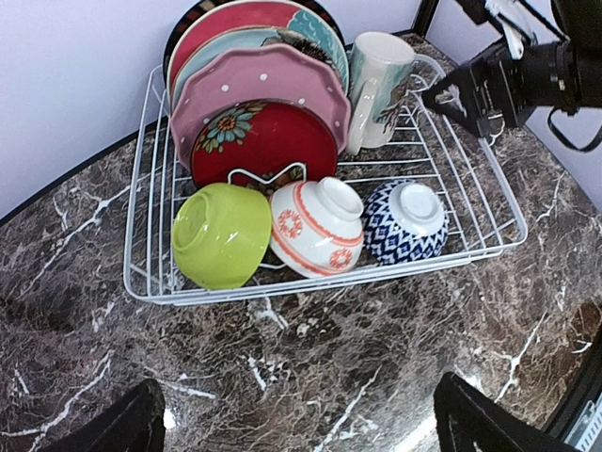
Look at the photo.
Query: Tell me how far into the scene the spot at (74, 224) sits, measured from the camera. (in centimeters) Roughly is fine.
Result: 38 cm
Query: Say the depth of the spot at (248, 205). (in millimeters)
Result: 285 mm
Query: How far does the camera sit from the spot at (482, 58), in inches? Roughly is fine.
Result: 8 in
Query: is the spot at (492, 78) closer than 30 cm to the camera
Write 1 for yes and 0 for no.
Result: 1
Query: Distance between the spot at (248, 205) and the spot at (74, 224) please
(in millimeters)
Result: 286 mm
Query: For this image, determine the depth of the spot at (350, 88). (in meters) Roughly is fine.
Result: 0.37 m
